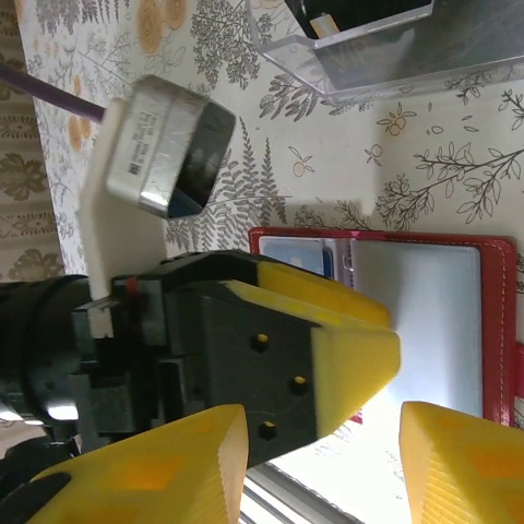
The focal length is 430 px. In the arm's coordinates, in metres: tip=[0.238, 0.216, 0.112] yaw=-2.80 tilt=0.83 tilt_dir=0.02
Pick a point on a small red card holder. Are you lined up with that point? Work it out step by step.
Small red card holder: pixel (517, 370)
Going straight down, the gripper lands at: (503, 321)
Error right in the image ≈ 0.005 m
Error up in the image ≈ -0.020 m
Image right, in the arm's axes = (cos(yaw), sin(yaw)) = (cos(-2.80), sin(-2.80)) = (-0.942, -0.335)
Image up, in the arm's axes = (-sin(yaw), cos(yaw)) = (0.335, -0.942)
Move = error right * image right + error up * image up = 0.005 * (-0.942, -0.335) + (-0.020) * (0.335, -0.942) = (-0.011, 0.017) m
Goal = tip + move = (0.238, 0.216) + (-0.011, 0.017) = (0.227, 0.233) m
Distance to move = sqrt((-0.011)^2 + 0.017^2) = 0.02025 m
Lined up (within 0.02 m)? 0.02025 >= 0.02, so no
